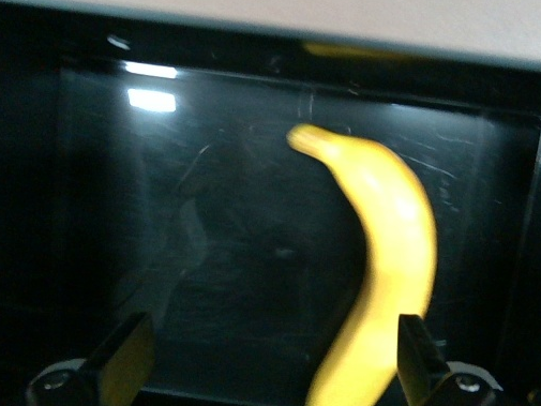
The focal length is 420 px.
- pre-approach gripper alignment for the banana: 6 cm to the right, then 5 cm up
